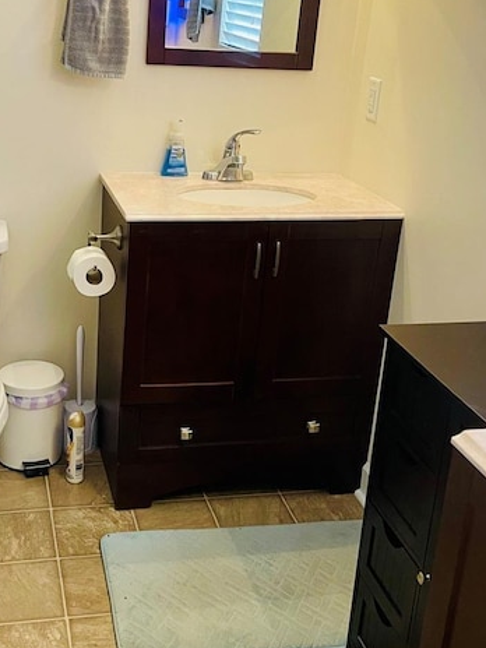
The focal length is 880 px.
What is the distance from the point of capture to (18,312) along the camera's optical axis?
9.46 feet

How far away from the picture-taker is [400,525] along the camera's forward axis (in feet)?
6.32

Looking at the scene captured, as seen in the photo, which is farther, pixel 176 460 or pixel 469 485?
pixel 176 460

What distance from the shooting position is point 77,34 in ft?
8.35

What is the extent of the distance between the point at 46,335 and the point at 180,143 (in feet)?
2.62

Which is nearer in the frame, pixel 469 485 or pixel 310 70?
pixel 469 485

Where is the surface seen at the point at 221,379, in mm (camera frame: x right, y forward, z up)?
(-66, 2622, -163)

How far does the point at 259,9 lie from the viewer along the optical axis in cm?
274

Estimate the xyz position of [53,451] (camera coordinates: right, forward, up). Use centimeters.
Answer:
(-62, 285, -42)

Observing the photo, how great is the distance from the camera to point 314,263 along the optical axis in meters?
2.56

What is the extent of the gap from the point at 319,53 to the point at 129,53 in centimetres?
63

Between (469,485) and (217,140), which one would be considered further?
(217,140)

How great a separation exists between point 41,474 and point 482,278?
4.97 feet

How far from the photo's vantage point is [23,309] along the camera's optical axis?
2.88 m

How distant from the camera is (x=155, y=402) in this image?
258 cm

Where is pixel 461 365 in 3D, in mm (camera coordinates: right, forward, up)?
(429, 1785, -80)

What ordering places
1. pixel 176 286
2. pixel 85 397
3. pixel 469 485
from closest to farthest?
pixel 469 485 → pixel 176 286 → pixel 85 397

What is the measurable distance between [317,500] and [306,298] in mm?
702

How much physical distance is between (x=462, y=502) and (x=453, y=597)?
156 mm

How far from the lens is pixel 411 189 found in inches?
101

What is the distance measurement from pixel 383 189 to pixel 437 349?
1.01 metres

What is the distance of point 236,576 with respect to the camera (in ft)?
8.09

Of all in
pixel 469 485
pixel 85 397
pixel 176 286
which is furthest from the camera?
pixel 85 397
